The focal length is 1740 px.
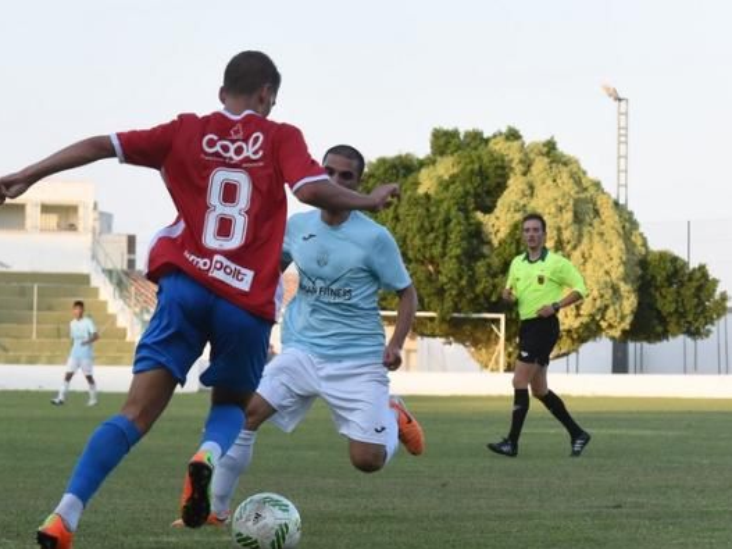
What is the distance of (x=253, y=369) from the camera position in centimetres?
758

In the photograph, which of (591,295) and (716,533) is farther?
(591,295)

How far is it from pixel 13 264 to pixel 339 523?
54179 mm

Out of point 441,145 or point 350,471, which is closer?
point 350,471

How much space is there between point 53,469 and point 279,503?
6.97m

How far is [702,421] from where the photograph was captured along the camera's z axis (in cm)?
2569

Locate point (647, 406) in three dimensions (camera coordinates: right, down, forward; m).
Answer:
(5.51, 2.59, 34.53)

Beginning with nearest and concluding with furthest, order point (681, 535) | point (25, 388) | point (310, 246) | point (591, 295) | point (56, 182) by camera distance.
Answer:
point (681, 535)
point (310, 246)
point (25, 388)
point (591, 295)
point (56, 182)

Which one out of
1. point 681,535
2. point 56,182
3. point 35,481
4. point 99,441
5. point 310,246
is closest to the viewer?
point 99,441

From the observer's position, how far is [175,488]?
1169 centimetres

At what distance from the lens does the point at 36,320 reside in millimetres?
51301

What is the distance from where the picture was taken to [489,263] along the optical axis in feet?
180

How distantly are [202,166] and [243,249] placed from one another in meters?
0.39

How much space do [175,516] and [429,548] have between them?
2.06 meters

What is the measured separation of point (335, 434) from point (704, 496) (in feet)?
34.4

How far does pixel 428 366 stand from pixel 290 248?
49291 millimetres

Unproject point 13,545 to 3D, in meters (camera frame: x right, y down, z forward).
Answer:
(-1.59, 1.22, 7.74)

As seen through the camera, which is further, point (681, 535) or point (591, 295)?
point (591, 295)

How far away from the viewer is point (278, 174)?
288 inches

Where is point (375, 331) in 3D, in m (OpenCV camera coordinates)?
(0.06, 0.33, 10.18)

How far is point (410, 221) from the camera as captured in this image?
56.5 m

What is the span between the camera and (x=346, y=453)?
16623 mm

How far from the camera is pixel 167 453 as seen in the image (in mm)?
16535
